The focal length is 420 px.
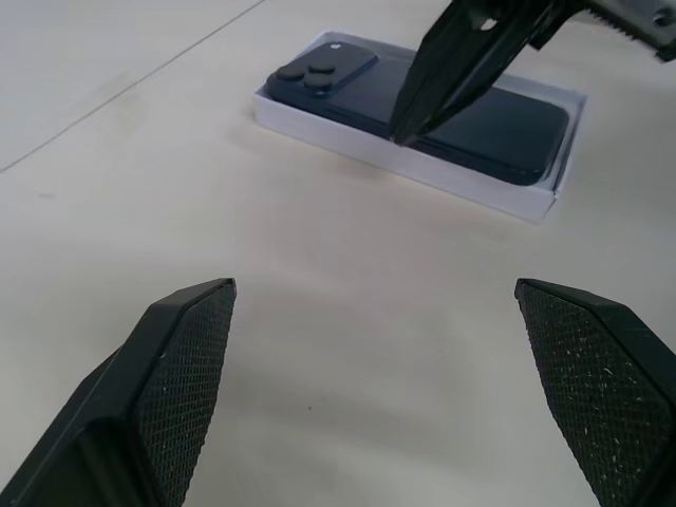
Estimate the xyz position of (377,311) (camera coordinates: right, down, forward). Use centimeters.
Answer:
(1.5, 2.2, 16.3)

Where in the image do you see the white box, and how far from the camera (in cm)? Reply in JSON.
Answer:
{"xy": [421, 169], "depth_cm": 21.2}

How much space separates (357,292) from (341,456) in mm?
68

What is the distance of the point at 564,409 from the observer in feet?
0.27

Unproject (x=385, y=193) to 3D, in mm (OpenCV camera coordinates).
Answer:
(24, -31, 212)

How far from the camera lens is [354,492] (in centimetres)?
11.2

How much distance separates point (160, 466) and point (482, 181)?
0.596 feet

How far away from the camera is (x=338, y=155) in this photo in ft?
0.75

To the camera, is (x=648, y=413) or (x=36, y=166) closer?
(x=648, y=413)

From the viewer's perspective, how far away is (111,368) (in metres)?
0.06

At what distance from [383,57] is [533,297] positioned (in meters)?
0.21

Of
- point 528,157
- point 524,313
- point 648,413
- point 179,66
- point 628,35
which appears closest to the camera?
point 648,413

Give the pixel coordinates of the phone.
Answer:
(488, 131)

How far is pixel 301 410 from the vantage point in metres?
0.12

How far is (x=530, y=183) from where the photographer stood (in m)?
0.19

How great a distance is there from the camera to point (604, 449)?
6.9 centimetres

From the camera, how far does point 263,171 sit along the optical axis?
0.725ft

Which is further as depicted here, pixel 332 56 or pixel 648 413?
pixel 332 56

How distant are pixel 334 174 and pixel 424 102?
2.69 inches
